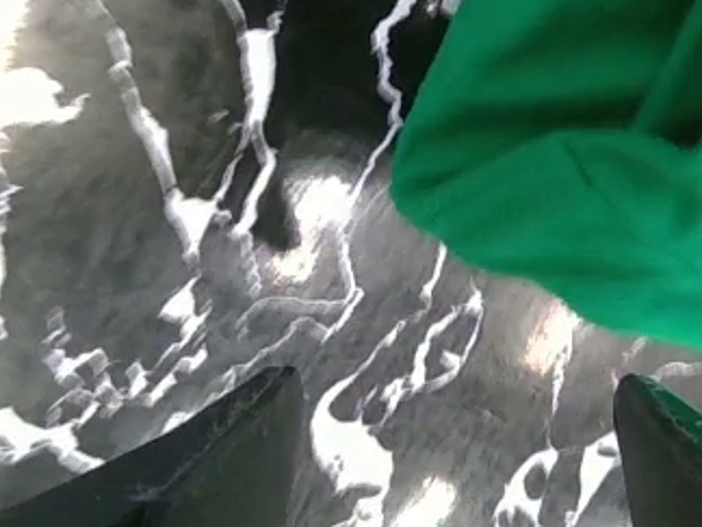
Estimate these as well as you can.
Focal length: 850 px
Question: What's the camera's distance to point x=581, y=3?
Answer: 132 mm.

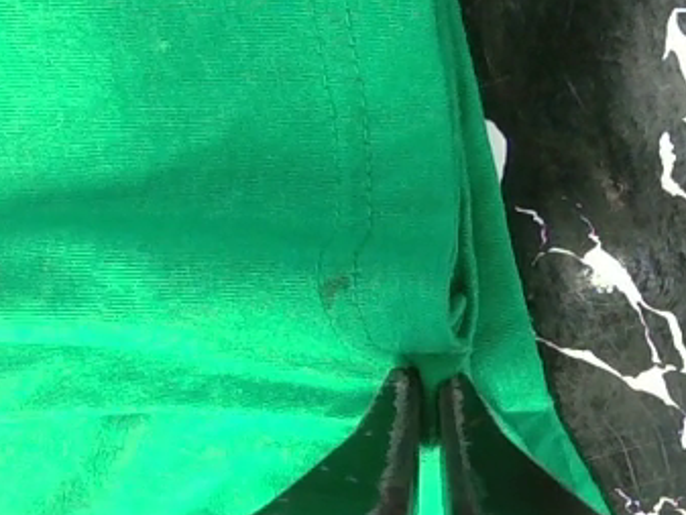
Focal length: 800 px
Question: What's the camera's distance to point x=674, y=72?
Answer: 138 mm.

